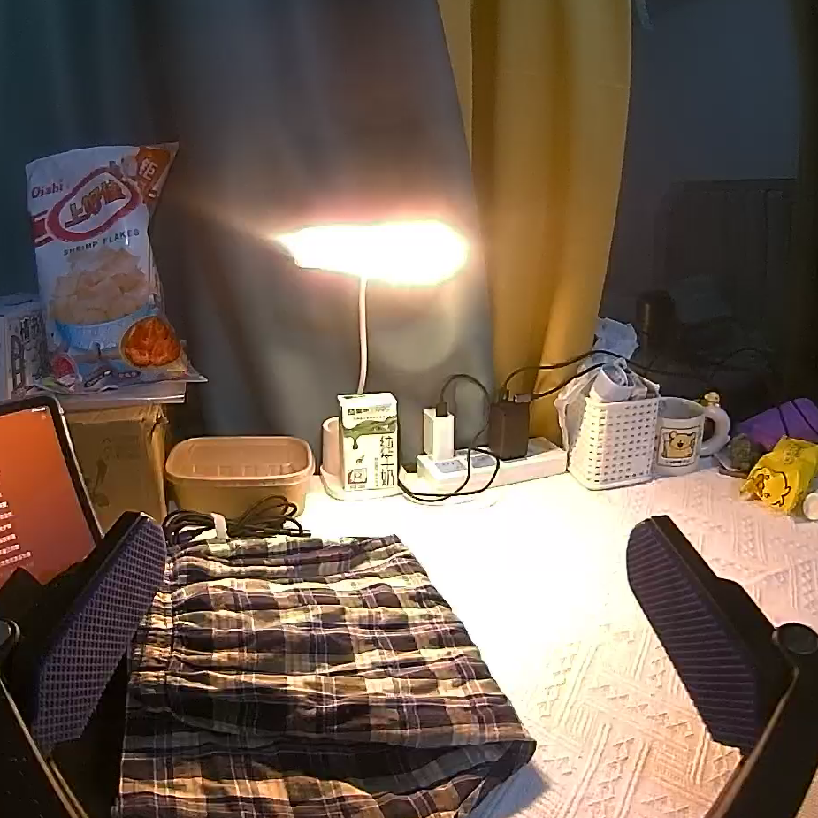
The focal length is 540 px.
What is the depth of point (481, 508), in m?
0.59
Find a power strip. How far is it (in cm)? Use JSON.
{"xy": [437, 475], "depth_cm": 62.8}
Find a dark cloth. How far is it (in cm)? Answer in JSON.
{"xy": [314, 710], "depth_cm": 26.1}
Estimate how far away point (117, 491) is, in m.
0.49
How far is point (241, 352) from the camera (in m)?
0.63
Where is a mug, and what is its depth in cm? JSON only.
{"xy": [683, 419], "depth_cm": 61.5}
